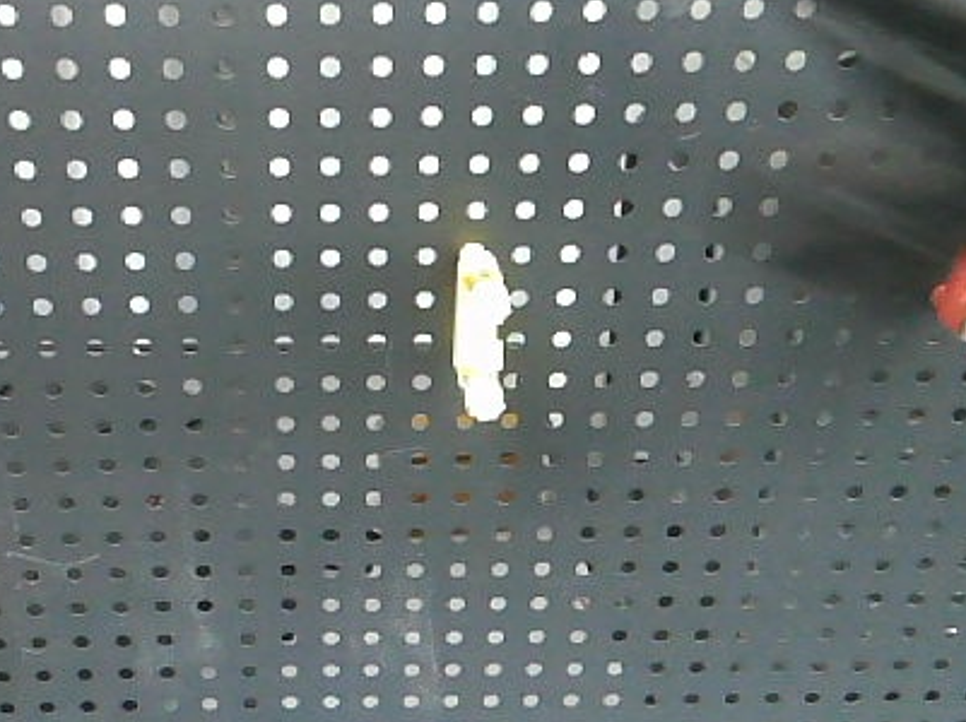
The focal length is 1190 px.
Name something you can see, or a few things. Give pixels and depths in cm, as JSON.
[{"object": "black perforated pegboard panel", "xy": [131, 345], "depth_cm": 39.9}]
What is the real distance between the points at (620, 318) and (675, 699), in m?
0.171
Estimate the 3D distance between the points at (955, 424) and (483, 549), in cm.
17.4
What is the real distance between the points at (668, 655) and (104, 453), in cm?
23.1
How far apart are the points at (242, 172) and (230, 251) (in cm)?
2.7
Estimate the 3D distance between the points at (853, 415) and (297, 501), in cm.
20.1
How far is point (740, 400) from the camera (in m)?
0.417
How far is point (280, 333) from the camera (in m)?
0.401
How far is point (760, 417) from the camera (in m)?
0.420
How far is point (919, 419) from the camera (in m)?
0.421
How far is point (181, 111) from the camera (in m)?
0.364
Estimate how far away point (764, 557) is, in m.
0.444
